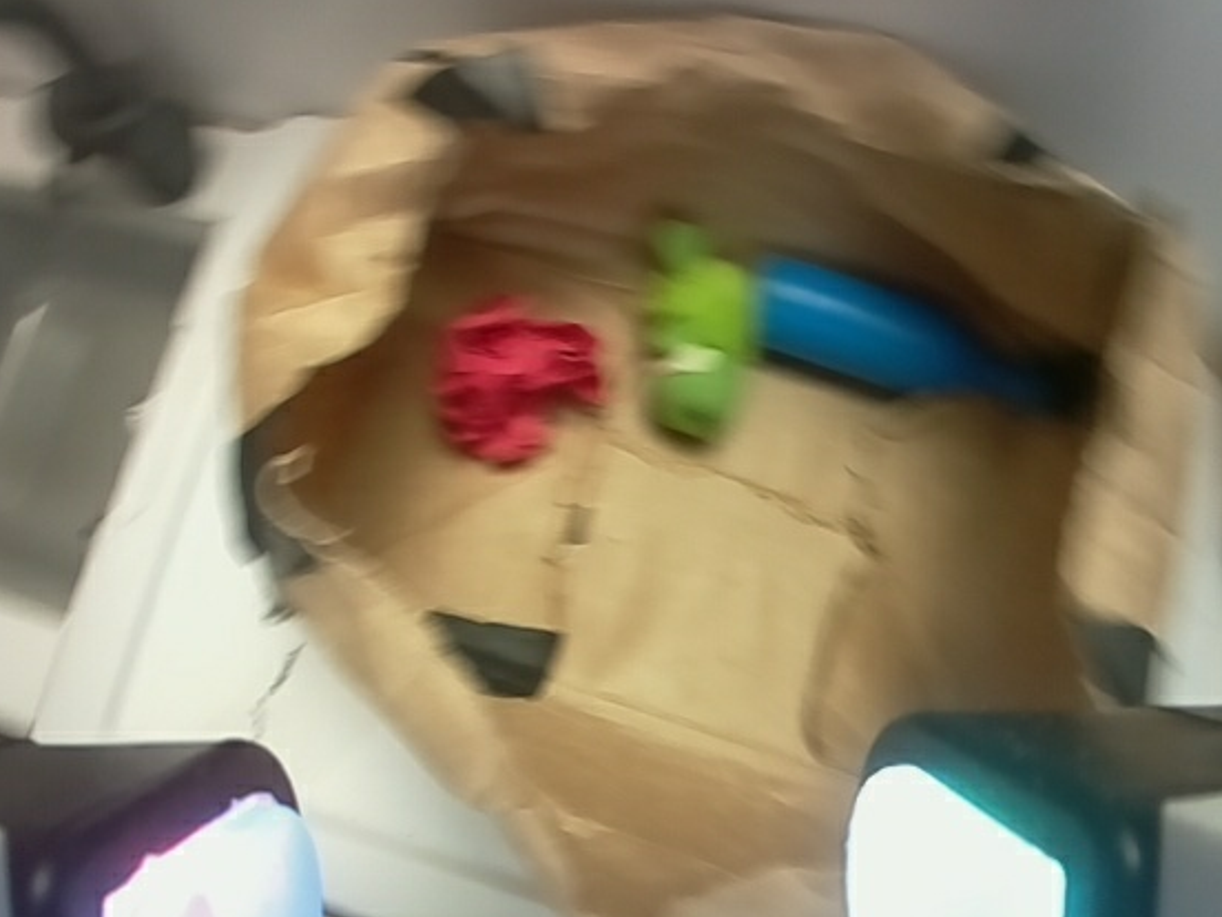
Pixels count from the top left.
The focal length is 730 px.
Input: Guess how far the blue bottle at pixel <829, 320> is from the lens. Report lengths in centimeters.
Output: 25.9 cm
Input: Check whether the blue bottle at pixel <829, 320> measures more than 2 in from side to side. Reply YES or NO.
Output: NO
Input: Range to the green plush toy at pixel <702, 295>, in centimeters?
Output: 24.6 cm
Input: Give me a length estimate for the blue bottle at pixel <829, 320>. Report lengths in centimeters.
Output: 11.0 cm
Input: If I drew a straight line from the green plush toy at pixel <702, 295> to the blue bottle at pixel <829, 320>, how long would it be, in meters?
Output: 0.050 m
